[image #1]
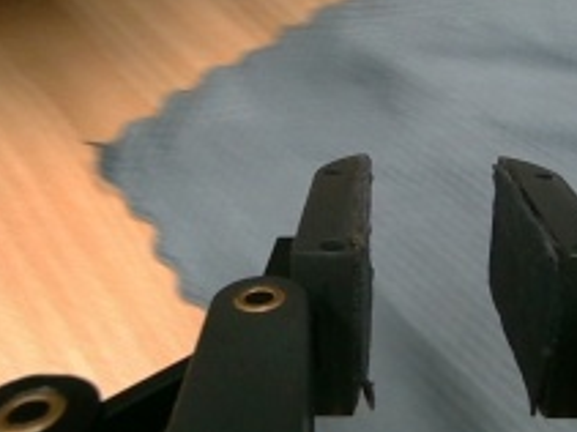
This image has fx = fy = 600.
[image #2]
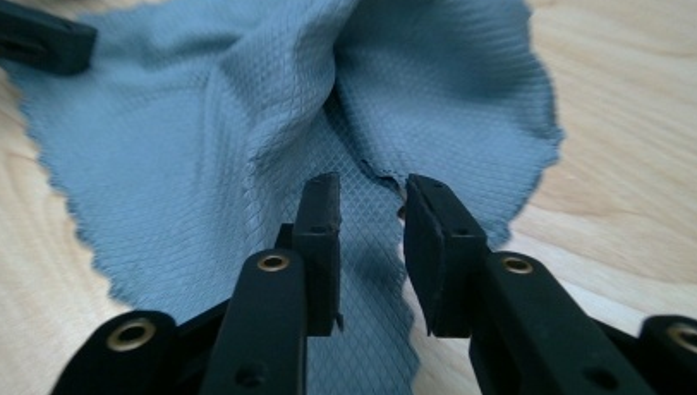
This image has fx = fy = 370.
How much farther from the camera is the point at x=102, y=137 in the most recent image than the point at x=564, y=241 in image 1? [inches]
3.2 inches
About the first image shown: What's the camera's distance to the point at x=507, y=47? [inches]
6.8 inches
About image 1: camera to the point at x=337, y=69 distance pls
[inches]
7.0 inches
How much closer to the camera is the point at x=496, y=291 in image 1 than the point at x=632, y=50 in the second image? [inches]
3.1 inches
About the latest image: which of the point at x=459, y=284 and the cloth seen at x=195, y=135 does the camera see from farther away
The cloth seen at x=195, y=135
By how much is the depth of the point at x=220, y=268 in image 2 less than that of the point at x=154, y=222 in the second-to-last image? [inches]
1.8 inches
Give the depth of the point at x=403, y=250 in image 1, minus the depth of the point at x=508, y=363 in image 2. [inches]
3.0 inches
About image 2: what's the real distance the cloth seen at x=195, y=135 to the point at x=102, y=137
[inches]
1.6 inches
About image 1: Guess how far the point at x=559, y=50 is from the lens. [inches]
6.6 inches
